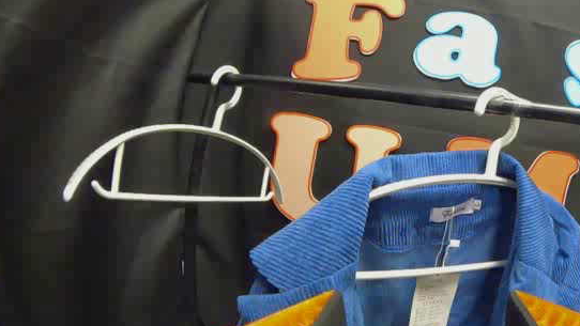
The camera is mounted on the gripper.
measured depth of pixel [276, 243] - 0.243 meters
measured depth of pixel [210, 291] - 0.946 meters
measured depth of pixel [371, 238] - 0.270 meters
measured depth of pixel [306, 50] - 0.878 meters
measured depth of pixel [458, 321] - 0.287 meters
